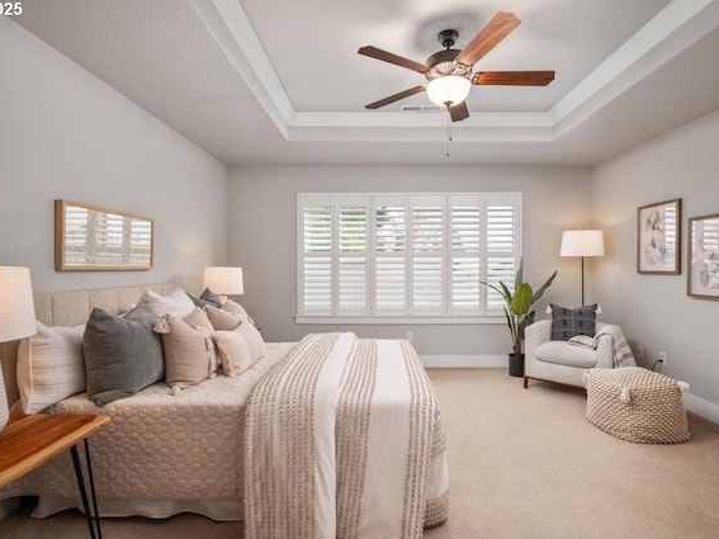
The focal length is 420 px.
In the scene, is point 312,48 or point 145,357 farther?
point 312,48

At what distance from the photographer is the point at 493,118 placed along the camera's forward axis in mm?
4131

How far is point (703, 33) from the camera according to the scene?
7.21 ft

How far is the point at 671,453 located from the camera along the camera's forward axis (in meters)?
2.73

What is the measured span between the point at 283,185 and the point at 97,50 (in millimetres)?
2758

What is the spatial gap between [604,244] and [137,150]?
4754mm

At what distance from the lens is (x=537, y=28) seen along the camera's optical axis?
2666 mm

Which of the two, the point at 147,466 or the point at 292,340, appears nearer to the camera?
the point at 147,466

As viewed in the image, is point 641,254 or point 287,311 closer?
point 641,254

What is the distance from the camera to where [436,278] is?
16.6 feet

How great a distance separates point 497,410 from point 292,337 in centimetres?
255

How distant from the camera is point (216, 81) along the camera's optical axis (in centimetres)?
283

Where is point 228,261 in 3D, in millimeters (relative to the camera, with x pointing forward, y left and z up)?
(5159, 1576, 92)

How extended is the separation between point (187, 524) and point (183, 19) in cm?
246

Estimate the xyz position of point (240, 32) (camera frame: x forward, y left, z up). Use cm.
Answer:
(258, 72, 143)

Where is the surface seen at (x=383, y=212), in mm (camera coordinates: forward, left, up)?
(5069, -292, 684)

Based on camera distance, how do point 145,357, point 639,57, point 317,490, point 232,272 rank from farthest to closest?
point 232,272 → point 639,57 → point 145,357 → point 317,490

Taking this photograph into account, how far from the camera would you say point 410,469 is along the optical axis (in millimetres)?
1814

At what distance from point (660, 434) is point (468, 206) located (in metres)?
2.99

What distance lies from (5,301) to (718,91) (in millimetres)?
4175

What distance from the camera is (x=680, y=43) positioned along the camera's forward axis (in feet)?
7.73

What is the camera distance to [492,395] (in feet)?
13.0

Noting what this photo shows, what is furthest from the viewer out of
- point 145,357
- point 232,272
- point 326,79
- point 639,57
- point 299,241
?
point 299,241
